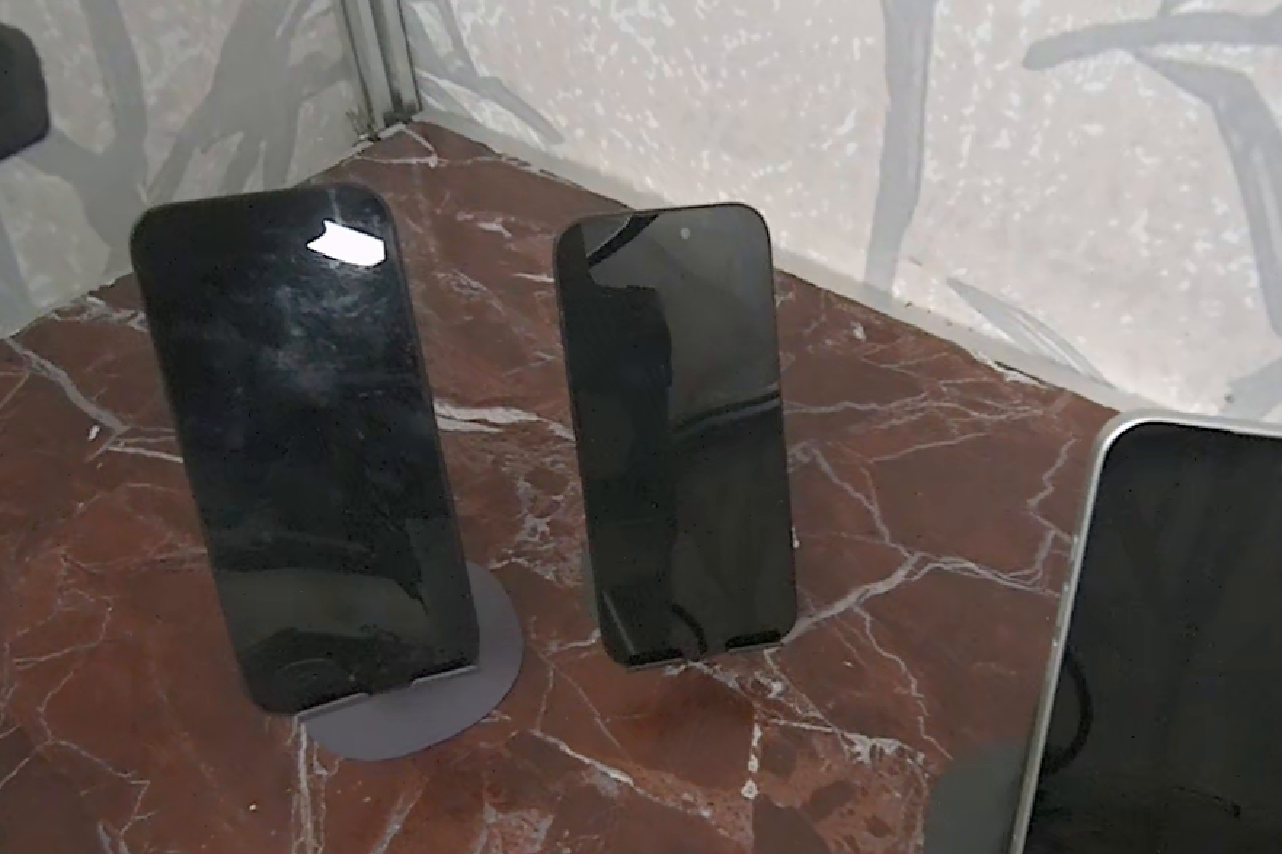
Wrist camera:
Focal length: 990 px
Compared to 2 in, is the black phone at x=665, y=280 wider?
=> Yep
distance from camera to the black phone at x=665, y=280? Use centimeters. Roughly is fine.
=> 32 cm or so.
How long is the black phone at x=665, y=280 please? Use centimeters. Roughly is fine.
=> I make the black phone at x=665, y=280 about 15 cm.
